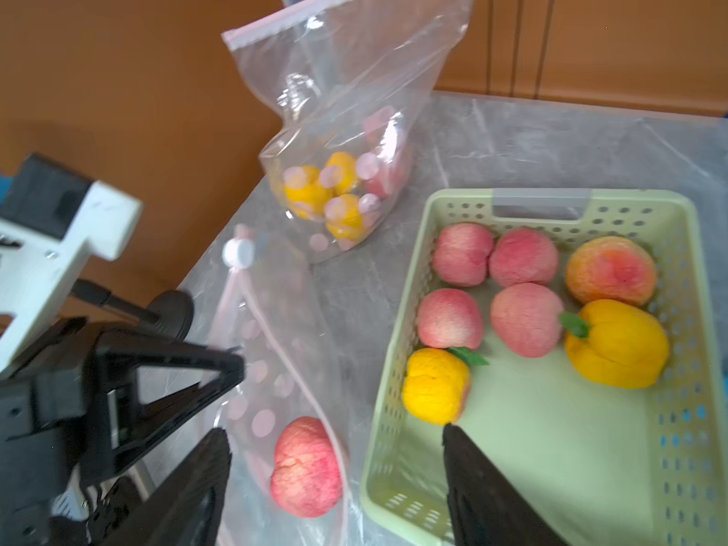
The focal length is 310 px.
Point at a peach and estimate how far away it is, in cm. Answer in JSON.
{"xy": [306, 468], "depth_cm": 21.1}
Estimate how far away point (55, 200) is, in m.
0.137
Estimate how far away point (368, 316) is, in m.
0.397
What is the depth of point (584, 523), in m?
0.245
